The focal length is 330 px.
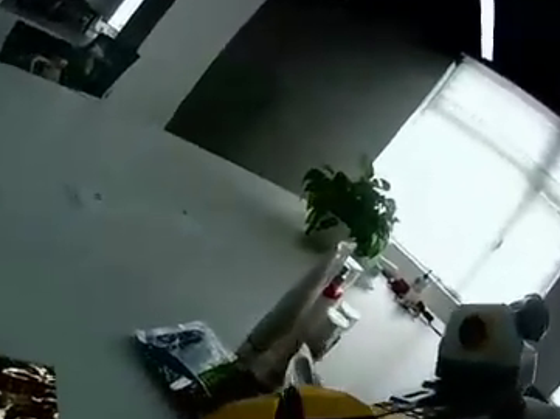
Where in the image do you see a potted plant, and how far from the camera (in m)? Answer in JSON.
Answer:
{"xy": [348, 204], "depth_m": 1.077}

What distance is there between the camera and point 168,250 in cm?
45.9

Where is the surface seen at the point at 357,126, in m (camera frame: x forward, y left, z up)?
(2.735, -0.669, 0.727)

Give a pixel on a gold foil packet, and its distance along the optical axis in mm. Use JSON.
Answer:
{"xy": [19, 396], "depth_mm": 141}

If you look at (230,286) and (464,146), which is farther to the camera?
(464,146)

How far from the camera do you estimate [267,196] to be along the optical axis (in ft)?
4.317

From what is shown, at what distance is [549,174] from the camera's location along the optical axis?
1.975 m

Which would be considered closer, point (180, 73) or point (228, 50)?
point (180, 73)

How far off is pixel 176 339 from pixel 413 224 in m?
2.422

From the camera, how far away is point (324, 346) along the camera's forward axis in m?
0.315

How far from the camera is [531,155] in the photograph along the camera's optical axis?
2.073 m

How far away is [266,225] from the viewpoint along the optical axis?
3.039 ft

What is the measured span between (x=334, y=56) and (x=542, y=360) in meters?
3.239

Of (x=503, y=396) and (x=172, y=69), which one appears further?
(x=172, y=69)

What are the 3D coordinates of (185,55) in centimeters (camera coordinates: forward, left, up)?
(263.2, 84.0, 139.9)

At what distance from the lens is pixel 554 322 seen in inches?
66.98

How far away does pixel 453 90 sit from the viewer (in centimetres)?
246.0

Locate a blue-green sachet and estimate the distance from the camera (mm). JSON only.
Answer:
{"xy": [183, 349], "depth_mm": 302}

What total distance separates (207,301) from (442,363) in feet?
0.992

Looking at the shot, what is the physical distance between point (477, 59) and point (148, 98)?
2983 millimetres
